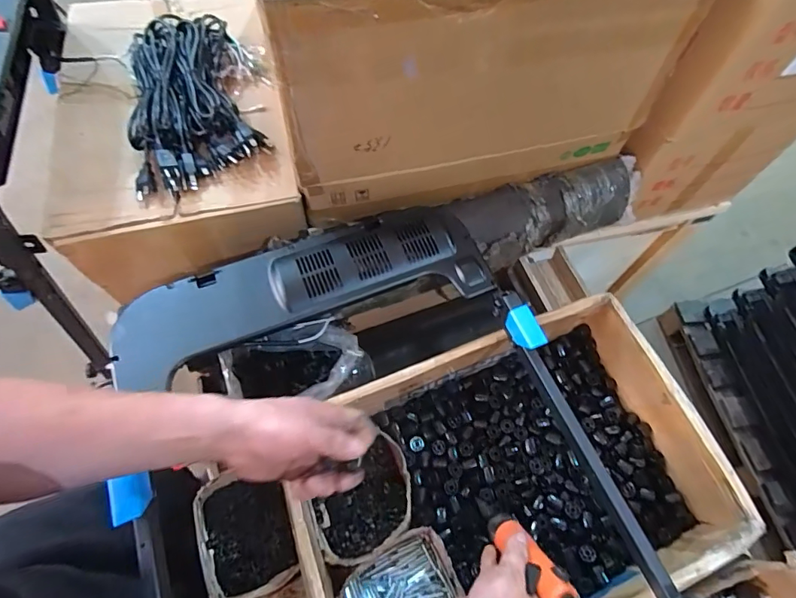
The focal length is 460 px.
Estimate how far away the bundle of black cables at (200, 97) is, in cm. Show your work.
Endpoints: (176, 15), (176, 203)
Actual size ≈ 30.1 cm
Size in pixels = 203 - 15 = 188 px
Distance = focal length × actual size / size in pixels = 460 × 30.1 / 188 = 73.6 cm
